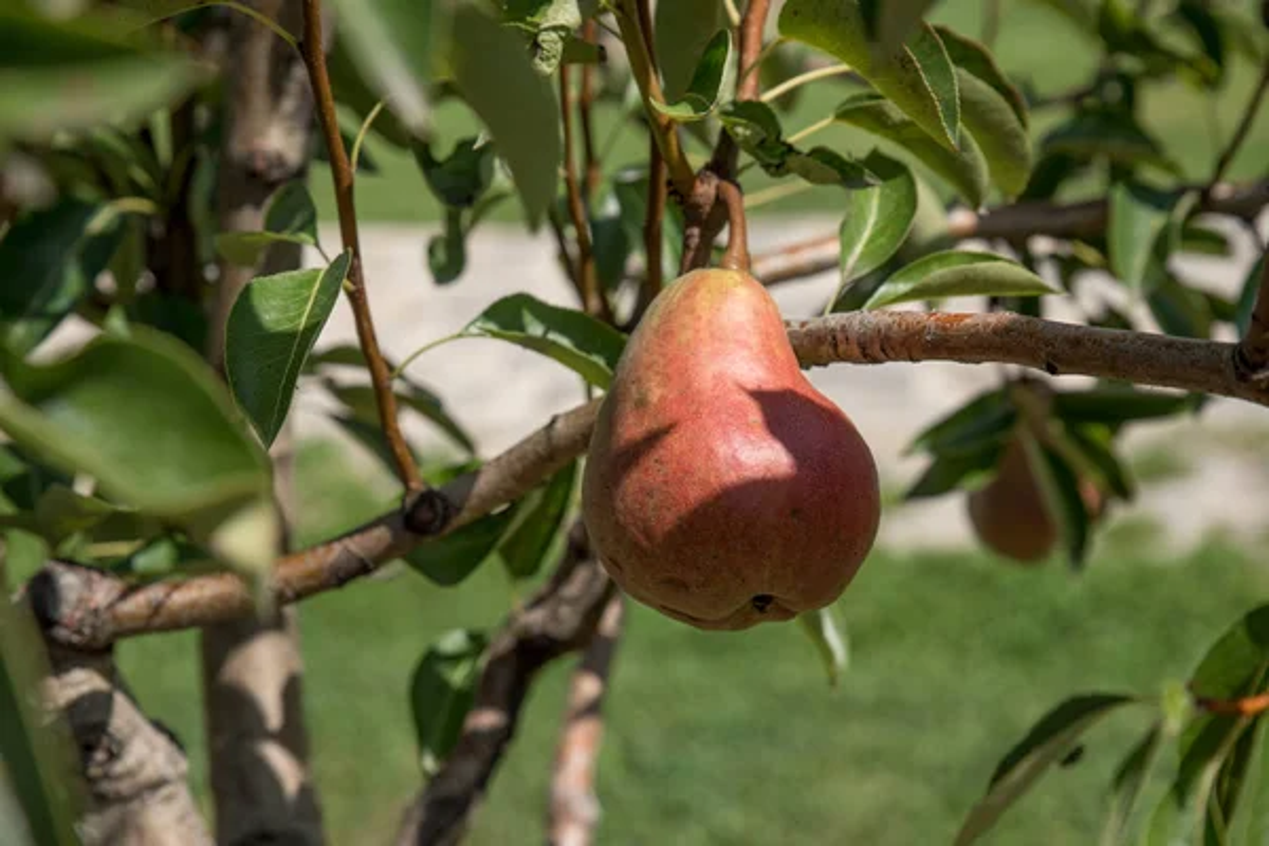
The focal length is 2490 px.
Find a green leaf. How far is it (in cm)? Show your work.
Pixel: (278, 339)
Edges: (246, 413), (345, 250)
Span in the image = sqrt((345 - 246)^2 + (413 - 250)^2) = 191 px
Physical span: about 4.8 cm
Distance = focal length * physical span / span in the image = 2490 * 4.8 / 191 = 62.6 cm
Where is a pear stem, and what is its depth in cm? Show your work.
Pixel: (734, 227)
Edges: (730, 182), (739, 269)
Span in the image = sqrt((739 - 730)^2 + (269 - 182)^2) = 87 px
Physical span: about 2.3 cm
Distance = focal length * physical span / span in the image = 2490 * 2.3 / 87 = 65.8 cm
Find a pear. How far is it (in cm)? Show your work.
Pixel: (726, 464)
Edges: (679, 278), (760, 620)
Span in the image = sqrt((760 - 679)^2 + (620 - 278)^2) = 351 px
Physical span: about 8.6 cm
Distance = focal length * physical span / span in the image = 2490 * 8.6 / 351 = 61.0 cm
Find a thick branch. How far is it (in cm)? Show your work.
Pixel: (318, 561)
Edges: (56, 637), (589, 438)
Span in the image = sqrt((589 - 56)^2 + (637 - 438)^2) = 569 px
Physical span: about 15.9 cm
Distance = focal length * physical span / span in the image = 2490 * 15.9 / 569 = 69.6 cm
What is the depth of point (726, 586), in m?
0.60
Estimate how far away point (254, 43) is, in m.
0.86
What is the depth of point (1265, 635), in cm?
73.6
